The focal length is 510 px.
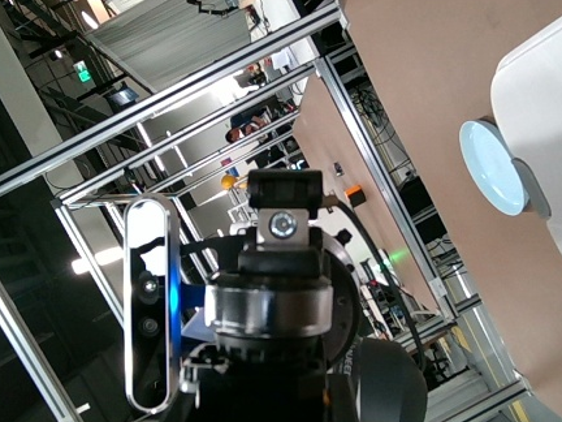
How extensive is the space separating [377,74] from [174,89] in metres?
0.52

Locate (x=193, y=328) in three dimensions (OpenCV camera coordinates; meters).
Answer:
(-0.046, 0.063, 0.269)

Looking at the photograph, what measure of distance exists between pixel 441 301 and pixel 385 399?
1605 millimetres

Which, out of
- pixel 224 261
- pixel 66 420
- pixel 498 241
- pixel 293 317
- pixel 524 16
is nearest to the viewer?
pixel 293 317

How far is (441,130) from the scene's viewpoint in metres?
1.02

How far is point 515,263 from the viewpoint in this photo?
957 mm

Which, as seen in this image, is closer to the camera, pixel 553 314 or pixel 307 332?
pixel 307 332

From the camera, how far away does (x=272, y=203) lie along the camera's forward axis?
0.496 feet

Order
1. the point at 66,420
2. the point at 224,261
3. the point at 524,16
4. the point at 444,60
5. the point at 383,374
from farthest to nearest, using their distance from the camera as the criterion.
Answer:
the point at 66,420 > the point at 444,60 > the point at 524,16 > the point at 383,374 > the point at 224,261

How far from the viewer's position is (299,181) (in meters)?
0.15

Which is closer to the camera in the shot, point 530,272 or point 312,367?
point 312,367

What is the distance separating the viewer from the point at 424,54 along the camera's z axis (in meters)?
0.93

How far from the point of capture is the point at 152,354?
0.28 metres

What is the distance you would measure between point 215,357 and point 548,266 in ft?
2.74

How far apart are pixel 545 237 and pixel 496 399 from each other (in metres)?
0.57

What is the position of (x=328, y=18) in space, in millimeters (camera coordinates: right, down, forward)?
(124, -496, 1305)

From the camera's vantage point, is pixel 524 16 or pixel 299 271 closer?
pixel 299 271

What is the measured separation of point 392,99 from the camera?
4.048ft

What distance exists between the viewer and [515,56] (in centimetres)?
37.8

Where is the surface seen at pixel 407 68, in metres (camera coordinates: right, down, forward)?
(0.266, -0.297, 1.044)

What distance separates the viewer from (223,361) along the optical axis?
139mm

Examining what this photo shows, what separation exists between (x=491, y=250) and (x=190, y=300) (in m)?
0.92

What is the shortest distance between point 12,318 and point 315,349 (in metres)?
1.43
